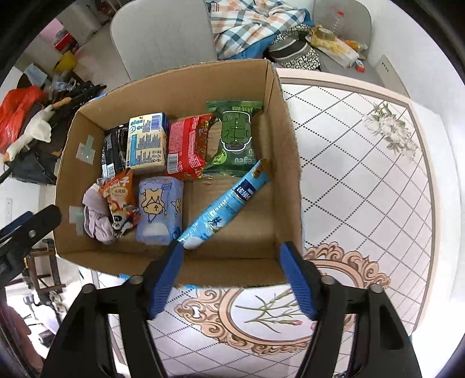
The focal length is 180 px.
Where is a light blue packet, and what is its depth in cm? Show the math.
Position in the image: (224, 203)
Edges: (217, 198), (234, 217)
Span in the image = sqrt((234 - 217)^2 + (217 - 198)^2) = 25 px
Physical span ≈ 2.9 cm
Distance = focal length * physical span / span in the image = 180 * 2.9 / 25 = 20.9 cm
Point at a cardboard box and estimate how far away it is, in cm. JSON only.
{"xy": [288, 140], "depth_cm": 15.9}
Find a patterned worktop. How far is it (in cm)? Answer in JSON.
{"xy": [363, 163], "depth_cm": 24.4}
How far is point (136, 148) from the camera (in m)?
0.227
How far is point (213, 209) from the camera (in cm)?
21.1
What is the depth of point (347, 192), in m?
0.243
